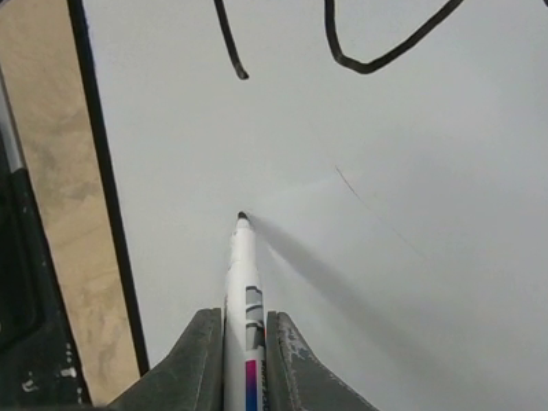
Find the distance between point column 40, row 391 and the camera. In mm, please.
361mm, roughly.
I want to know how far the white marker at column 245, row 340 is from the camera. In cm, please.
Maybe 11.8cm.
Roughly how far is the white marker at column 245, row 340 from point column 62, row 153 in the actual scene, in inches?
approx 14.2in
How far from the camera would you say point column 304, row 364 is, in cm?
The depth is 10.4cm.
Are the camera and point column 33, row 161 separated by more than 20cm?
yes
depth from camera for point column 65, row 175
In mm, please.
428mm.
